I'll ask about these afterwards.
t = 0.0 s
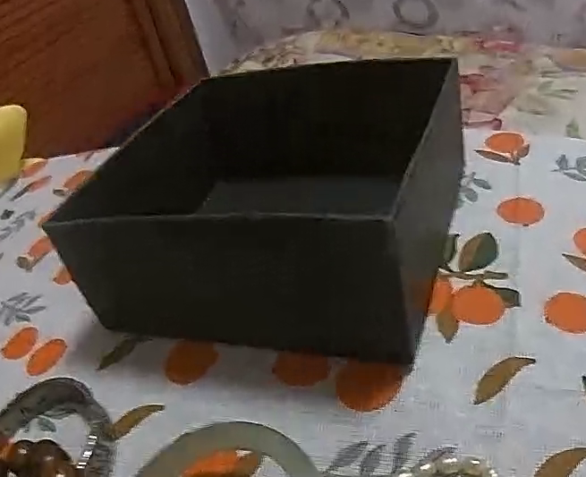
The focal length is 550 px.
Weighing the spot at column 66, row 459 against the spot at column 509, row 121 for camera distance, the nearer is the spot at column 66, row 459.
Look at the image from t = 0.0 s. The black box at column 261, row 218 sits 14.7 cm from the camera.
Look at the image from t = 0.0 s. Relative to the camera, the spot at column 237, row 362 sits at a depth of 18.6 cm.
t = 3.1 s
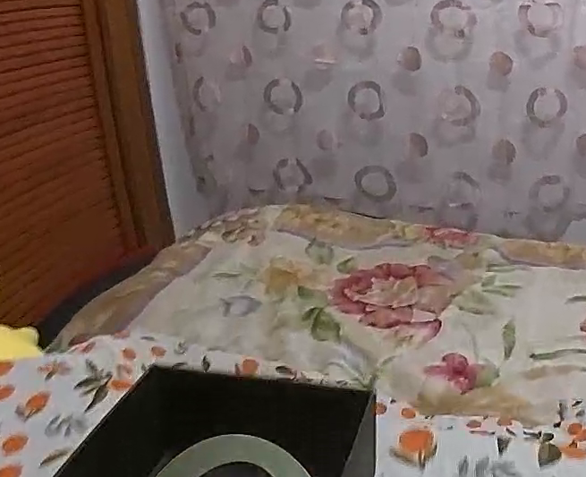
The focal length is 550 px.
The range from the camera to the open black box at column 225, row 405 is 28.4 cm.
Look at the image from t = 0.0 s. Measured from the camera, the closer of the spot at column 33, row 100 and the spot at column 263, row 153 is the spot at column 263, row 153.
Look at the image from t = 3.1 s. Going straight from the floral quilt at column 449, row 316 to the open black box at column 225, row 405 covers 77.3 cm.
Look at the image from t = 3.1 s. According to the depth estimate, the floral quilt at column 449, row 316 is 98.3 cm from the camera.
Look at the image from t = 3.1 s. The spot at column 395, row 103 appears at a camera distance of 197.3 cm.
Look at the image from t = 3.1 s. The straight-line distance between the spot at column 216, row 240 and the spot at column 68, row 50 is 58.0 cm.
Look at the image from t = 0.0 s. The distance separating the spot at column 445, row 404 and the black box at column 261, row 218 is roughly 7.5 cm.
